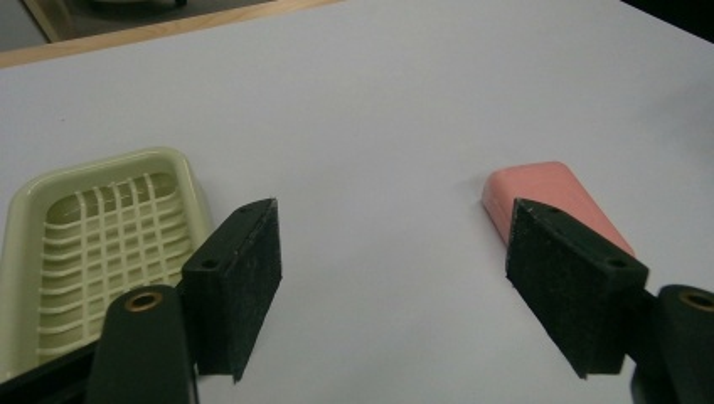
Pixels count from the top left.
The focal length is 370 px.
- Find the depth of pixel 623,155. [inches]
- 10.6 inches
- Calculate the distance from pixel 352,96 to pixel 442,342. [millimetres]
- 200 millimetres
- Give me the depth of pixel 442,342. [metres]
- 0.180 metres
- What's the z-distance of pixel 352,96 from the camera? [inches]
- 11.7 inches
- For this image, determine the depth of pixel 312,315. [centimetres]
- 18.4 centimetres
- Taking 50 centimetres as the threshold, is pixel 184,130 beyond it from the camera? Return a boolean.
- false
